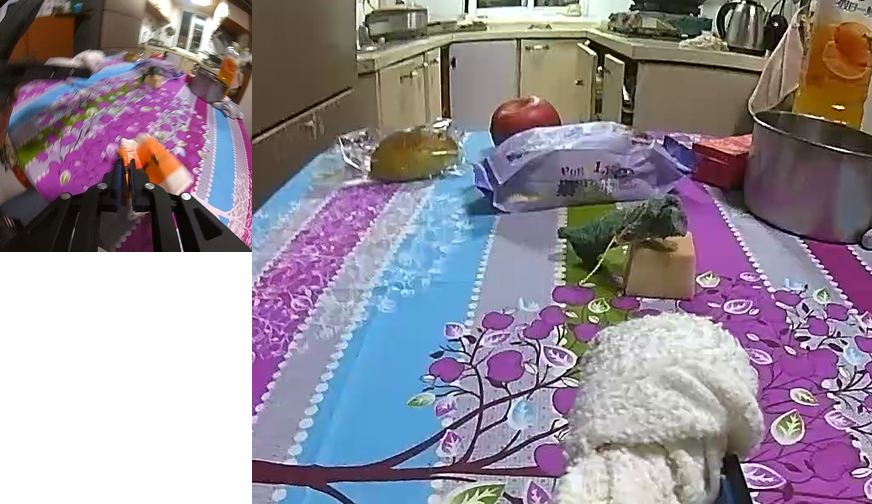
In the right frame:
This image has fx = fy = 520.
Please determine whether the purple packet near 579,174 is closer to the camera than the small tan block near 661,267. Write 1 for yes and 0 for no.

0

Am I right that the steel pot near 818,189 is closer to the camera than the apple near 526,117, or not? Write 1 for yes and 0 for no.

1

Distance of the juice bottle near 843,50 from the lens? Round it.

50 centimeters or so.

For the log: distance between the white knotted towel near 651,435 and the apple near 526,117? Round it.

50 centimeters or so.

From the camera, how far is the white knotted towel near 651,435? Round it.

Depth: 9 centimeters.

